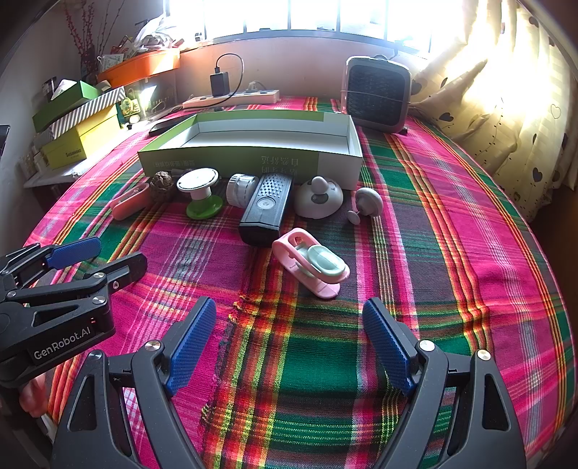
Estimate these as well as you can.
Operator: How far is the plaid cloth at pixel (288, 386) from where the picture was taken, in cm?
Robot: I'd estimate 9.0 cm.
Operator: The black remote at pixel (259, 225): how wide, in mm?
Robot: About 25 mm.
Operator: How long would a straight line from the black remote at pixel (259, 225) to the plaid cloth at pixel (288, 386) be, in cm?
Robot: My estimate is 9.3 cm.
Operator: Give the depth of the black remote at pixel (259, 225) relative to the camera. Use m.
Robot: Approximately 0.135 m.
